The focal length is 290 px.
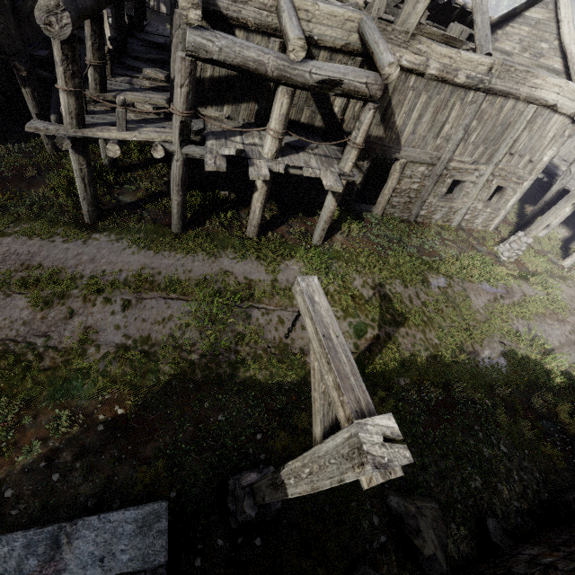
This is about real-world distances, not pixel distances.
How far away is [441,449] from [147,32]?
2026cm

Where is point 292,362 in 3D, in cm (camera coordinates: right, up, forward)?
(12, -184, 705)

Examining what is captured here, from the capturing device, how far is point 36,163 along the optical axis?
31.0 ft

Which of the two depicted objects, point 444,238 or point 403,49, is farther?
point 444,238

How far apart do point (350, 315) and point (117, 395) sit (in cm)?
607

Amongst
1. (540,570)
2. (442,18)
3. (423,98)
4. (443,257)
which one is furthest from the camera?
(442,18)

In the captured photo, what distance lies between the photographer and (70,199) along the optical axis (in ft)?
28.3

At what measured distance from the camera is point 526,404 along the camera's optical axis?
834cm

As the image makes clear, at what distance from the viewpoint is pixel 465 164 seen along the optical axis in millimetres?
11586

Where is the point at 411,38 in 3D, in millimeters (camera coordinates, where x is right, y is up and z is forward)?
(3558, 7181, 8281)

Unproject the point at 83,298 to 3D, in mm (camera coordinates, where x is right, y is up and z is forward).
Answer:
(-4771, -262, 6711)

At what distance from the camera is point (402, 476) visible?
6.02 m

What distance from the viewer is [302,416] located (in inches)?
247

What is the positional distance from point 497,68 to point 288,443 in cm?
1289

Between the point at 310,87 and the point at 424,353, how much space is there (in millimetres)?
7570

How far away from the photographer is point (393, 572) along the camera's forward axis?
514 cm

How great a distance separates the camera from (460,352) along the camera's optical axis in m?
8.66

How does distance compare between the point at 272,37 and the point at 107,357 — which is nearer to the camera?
the point at 107,357

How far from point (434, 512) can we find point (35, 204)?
500 inches

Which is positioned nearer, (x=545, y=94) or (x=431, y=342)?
(x=431, y=342)

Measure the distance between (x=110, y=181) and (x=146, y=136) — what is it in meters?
3.85

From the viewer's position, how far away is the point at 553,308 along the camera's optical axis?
37.5ft

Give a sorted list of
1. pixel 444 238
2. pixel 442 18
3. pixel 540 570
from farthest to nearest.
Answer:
pixel 442 18
pixel 444 238
pixel 540 570
